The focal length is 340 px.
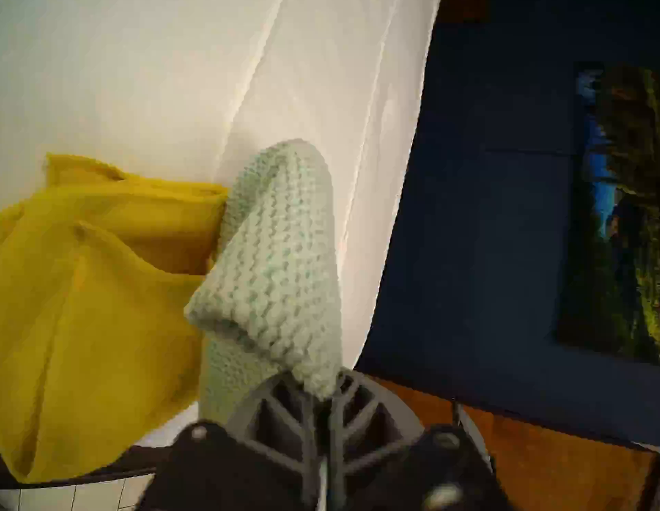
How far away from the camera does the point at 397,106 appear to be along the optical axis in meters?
0.574

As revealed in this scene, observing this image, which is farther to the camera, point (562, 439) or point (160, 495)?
point (562, 439)

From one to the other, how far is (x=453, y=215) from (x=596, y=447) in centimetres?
90.5

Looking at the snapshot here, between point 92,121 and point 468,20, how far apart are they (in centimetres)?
195.4

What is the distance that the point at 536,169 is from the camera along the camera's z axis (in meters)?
1.221

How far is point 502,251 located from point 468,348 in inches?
14.69

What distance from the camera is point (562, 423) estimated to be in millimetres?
946

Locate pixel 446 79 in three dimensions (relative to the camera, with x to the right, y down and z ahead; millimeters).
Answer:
(539, -823, 1517)

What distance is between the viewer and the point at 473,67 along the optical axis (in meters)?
1.477

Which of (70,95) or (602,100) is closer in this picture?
(70,95)

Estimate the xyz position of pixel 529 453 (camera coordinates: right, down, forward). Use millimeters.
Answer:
(493, 481, 725)

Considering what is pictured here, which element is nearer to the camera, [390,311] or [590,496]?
[590,496]

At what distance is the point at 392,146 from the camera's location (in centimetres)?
56.8

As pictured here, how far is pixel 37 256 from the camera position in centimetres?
11.1

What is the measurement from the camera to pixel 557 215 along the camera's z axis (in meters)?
1.140

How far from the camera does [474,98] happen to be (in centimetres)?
142.6

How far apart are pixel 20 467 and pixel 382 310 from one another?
128.3cm

